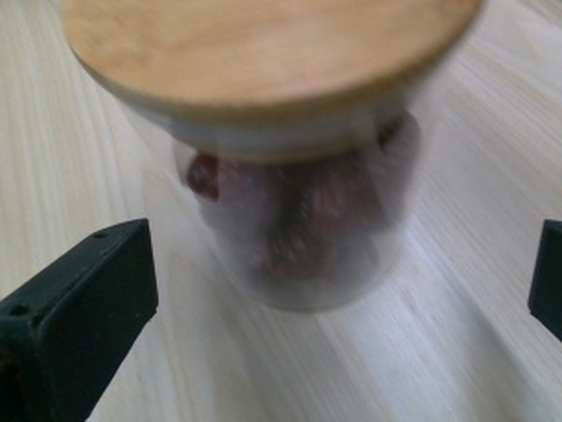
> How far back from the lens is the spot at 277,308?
4.8 inches
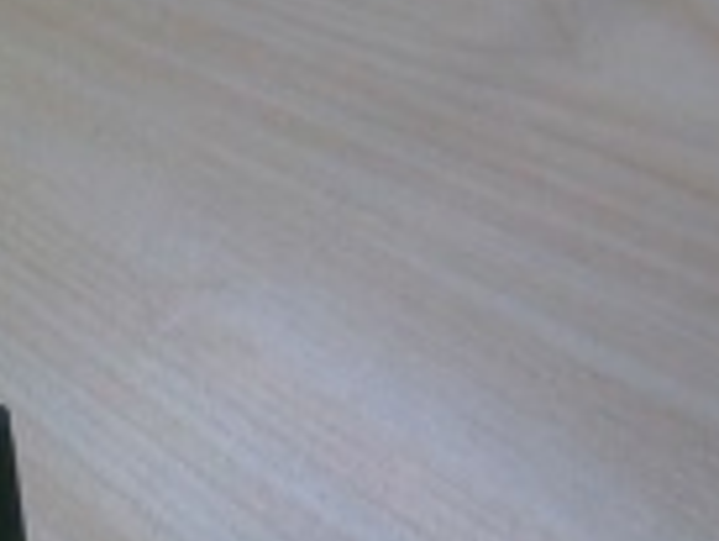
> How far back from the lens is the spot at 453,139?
6.8 inches
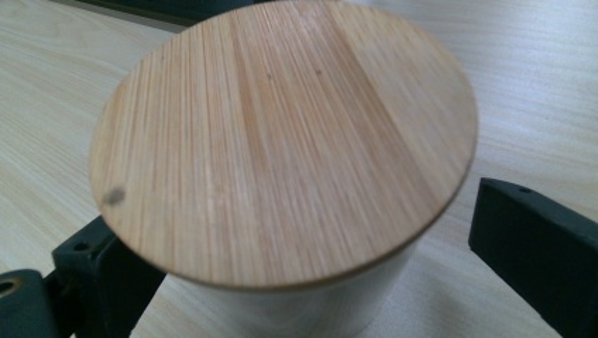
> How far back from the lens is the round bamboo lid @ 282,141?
2.0 inches
